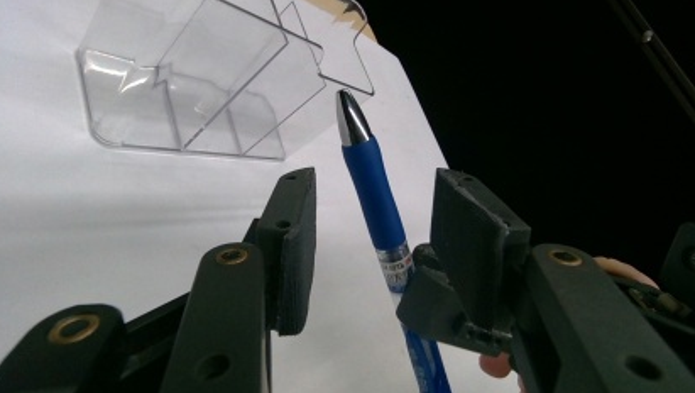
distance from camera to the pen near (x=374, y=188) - 11.8 cm
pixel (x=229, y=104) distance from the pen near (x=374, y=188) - 10.0 cm
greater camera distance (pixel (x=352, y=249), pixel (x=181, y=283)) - pixel (x=352, y=249)
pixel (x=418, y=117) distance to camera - 54.0 cm
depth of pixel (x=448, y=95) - 112.6 cm
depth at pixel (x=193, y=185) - 20.5 cm
